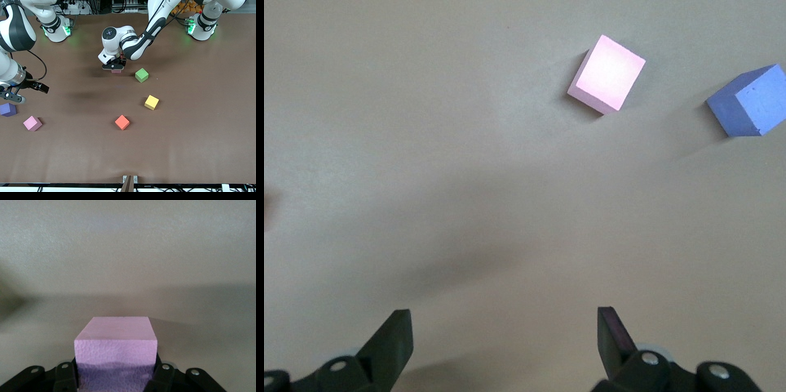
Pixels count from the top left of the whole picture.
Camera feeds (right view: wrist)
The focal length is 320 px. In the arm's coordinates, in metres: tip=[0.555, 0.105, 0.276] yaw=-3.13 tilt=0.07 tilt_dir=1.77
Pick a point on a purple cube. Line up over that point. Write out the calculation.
Purple cube: at (749, 101)
Going straight down, the gripper lands at: (514, 203)
Offset right in the picture ≈ 0.279 m
Offset up in the picture ≈ 0.129 m
Picture right, in the arm's axes = (cos(yaw), sin(yaw)) = (cos(-3.13), sin(-3.13)) = (-1.000, -0.012)
Picture up, in the arm's axes = (-sin(yaw), cos(yaw)) = (0.012, -1.000)
Move = offset right × picture right + offset up × picture up = 0.279 × (-1.000, -0.012) + 0.129 × (0.012, -1.000) = (-0.277, -0.132) m
New position = tip + move = (0.555, 0.105) + (-0.277, -0.132) = (0.278, -0.027) m
Distance to move = √((-0.277)² + (-0.132)²) = 0.307 m
Lined up before moving (within 0.02 m)? 0.307 ≥ 0.02, so no
